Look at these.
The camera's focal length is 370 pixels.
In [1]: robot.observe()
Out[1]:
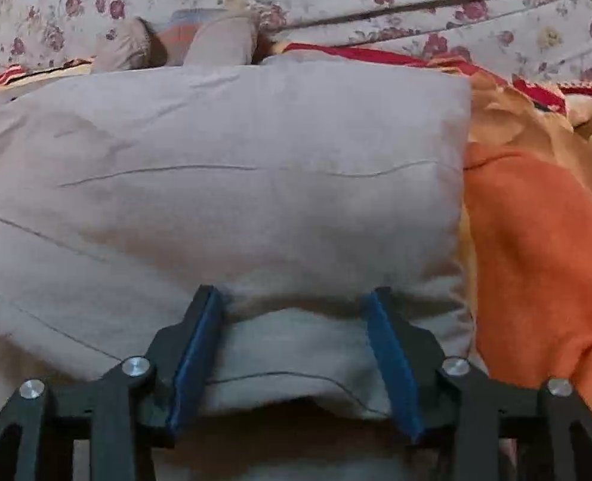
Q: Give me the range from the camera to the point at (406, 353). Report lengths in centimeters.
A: 8.6 centimetres.
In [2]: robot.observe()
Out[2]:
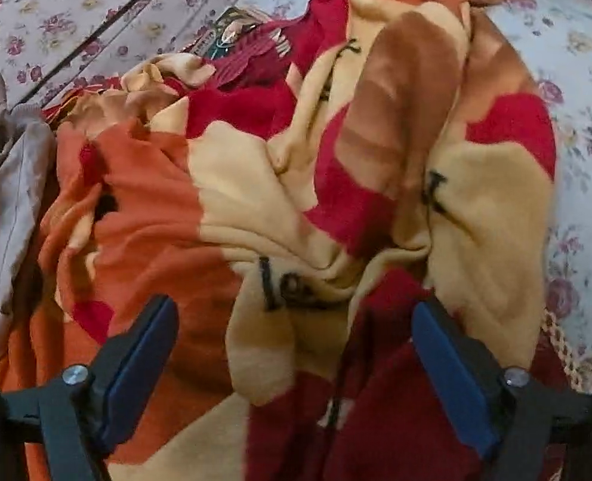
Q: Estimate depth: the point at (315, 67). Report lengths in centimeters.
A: 20.8 centimetres.
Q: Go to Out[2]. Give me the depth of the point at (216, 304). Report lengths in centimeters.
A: 15.6 centimetres.
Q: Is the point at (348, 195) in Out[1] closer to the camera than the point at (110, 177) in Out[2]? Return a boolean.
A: True
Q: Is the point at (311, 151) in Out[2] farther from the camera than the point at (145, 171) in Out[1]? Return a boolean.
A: True
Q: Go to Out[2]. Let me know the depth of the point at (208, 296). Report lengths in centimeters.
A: 15.8 centimetres.
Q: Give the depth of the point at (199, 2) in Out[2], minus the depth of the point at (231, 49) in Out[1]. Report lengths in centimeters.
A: 14.9 centimetres.
